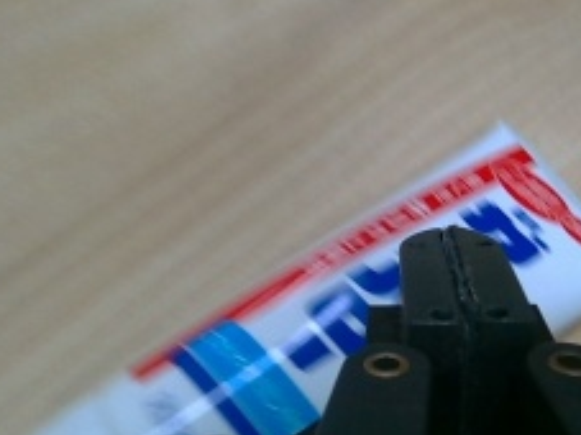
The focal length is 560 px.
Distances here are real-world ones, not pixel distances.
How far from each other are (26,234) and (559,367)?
151 millimetres

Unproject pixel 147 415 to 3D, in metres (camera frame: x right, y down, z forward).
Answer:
(-0.035, 0.049, 0.144)

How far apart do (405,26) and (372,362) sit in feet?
0.500

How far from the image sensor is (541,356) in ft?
0.222

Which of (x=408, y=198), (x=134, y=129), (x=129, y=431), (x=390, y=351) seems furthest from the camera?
(x=134, y=129)

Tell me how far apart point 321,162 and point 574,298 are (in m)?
0.084

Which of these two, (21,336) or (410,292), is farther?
(21,336)

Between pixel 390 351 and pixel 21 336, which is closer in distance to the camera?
pixel 390 351

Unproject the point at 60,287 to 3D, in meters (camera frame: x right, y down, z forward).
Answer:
(-0.061, 0.019, 0.163)

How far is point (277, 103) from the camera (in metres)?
0.184

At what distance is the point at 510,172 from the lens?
163mm

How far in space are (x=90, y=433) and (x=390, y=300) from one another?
8.1 centimetres

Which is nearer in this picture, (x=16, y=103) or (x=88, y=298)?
(x=88, y=298)

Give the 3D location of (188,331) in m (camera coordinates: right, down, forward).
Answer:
(-0.026, 0.030, 0.153)

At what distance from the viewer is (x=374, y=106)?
0.179m

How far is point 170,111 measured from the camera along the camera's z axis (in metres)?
0.187

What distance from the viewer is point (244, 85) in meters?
0.189

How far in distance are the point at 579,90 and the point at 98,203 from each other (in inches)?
6.13

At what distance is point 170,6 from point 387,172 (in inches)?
3.97

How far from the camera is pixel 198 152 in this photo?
17.9cm

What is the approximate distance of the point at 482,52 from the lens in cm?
18.5

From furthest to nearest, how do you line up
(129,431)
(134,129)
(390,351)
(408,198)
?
(134,129) > (408,198) > (129,431) > (390,351)

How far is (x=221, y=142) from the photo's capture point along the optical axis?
0.179 metres
